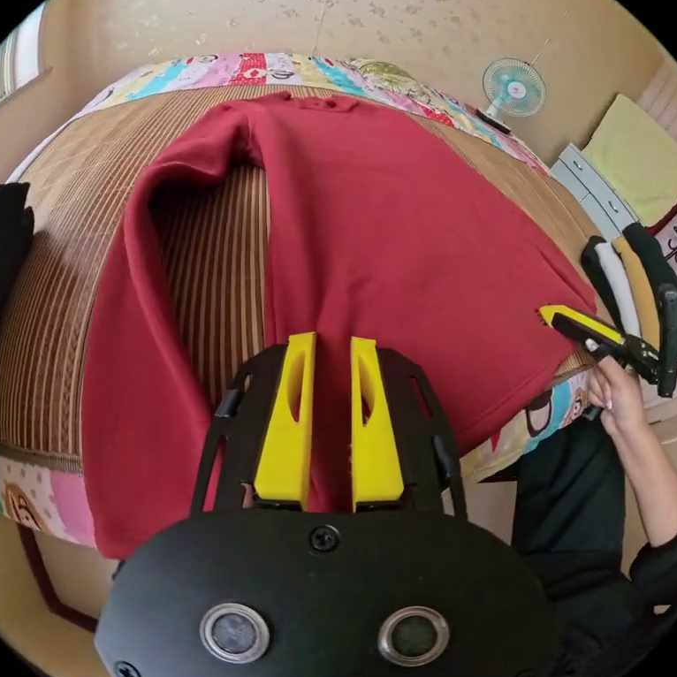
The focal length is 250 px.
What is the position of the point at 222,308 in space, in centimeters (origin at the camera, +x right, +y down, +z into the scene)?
(-11.2, -2.9, 22.4)

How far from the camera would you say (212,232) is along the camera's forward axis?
0.850ft

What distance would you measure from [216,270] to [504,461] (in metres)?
0.424

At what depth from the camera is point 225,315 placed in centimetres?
22.3

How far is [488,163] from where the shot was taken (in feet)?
2.186

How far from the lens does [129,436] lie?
0.494ft

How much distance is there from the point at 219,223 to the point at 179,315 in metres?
0.132

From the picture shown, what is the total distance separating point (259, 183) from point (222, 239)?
124mm

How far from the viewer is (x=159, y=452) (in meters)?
0.153

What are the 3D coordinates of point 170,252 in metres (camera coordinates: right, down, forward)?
(-0.192, -0.099, 0.237)

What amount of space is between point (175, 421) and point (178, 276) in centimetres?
15.1

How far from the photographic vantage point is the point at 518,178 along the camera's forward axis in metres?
0.711

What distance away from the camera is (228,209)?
28.1 cm

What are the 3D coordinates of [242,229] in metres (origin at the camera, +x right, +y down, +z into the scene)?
(-0.114, -0.131, 0.270)

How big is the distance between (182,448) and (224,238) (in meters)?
0.227

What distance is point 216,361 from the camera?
8.04 inches

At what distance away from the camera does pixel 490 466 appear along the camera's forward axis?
0.255 metres

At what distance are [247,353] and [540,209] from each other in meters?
1.024
